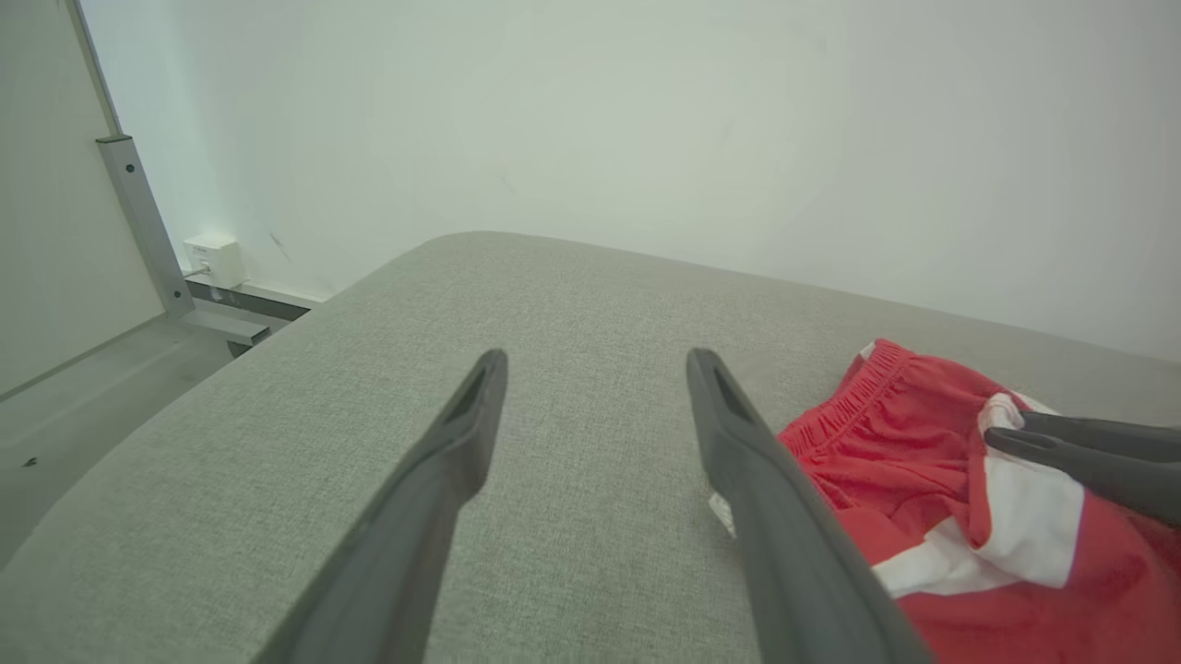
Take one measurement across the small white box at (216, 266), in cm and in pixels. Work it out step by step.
Real span ≈ 10.4 cm
Edges: (208, 235), (223, 288)
Span in the image = √((223 − 208)² + (288 − 235)²) = 55 px
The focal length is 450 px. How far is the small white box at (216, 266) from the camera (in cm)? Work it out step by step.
Distance from the camera = focal length × real span / span in the image = 450 × 10.4 / 55 = 85.1 cm
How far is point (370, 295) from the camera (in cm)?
38.9
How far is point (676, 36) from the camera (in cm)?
55.2
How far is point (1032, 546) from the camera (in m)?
0.180
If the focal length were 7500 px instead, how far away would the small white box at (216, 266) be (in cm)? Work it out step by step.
Distance from the camera = focal length × real span / span in the image = 7500 × 10.4 / 55 = 1418.2 cm
